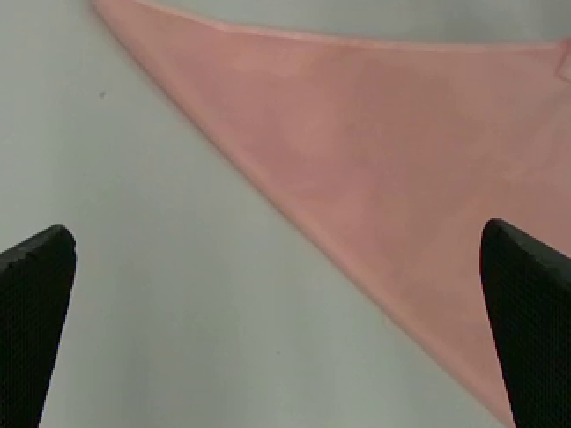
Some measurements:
Quick sanity check: the spot at pixel (x=173, y=97) more than 10 inches out from the camera? Yes or no?
yes
What's the camera's distance to the spot at pixel (x=441, y=284)? [inches]
21.8
I'm trying to tell which is farther from the camera, the spot at pixel (x=515, y=22) or the spot at pixel (x=254, y=104).
spot at pixel (x=515, y=22)
